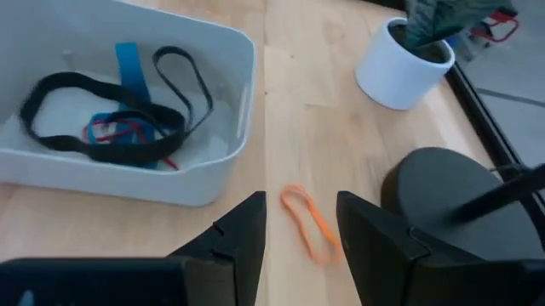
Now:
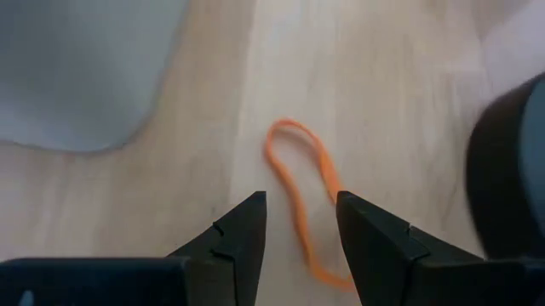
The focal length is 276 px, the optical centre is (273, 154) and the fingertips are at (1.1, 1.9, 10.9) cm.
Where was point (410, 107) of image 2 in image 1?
[350, 175]
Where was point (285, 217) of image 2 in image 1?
[295, 234]
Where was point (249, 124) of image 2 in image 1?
[272, 188]
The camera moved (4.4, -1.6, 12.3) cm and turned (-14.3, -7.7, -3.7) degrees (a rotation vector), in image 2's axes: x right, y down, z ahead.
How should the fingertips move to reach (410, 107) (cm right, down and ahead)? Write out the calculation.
Same point in image 1: (350, 175)
Lens distortion: small, but the point shifts too little to triangulate reliably
Depth by eye ≈ 14.9 cm
Right of the camera = (x − centre x) × depth / focal length = (410 − 273) × 14.9 / 276 = 7.4 cm
Down from the camera = (y − centre y) × depth / focal length = (107 − 154) × 14.9 / 276 = -2.5 cm
From the fingertips = (right, down, depth) − fingertips = (7.4, -2.5, 14.9) − (1.1, 1.9, 10.9) = (6.3, -4.4, 4.0) cm
Is that point where the fingertips would close? no
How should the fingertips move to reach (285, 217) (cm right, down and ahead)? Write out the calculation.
Same point in image 1: (295, 234)
Lens distortion: small
With the camera's turn undone = (295, 234) rotated by (14.3, 7.7, 3.7) degrees = (329, 166)
Shift in y = 166 − 217 = -51 px
Pixels from centre = 166 − 154 = 12 px
Depth = (focal length × move down − pixels from centre × move ahead) / shift = (276 × (-1.6) − 12 × 12.3) / (-51) = (-441.6 − 147.6) / (-51) = -589.2 / (-51) = 11.6 cm
Right of the camera = (x − centre x) × depth / focal length = (285 − 273) × 11.6 / 276 = 0.5 cm
Down from the camera = (y − centre y) × depth / focal length = (217 − 154) × 11.6 / 276 = 2.6 cm
From the fingertips = (right, down, depth) − fingertips = (0.5, 2.6, 11.6) − (1.1, 1.9, 10.9) = (-0.6, 0.7, 0.7) cm
Is that point where the fingertips would close? maybe
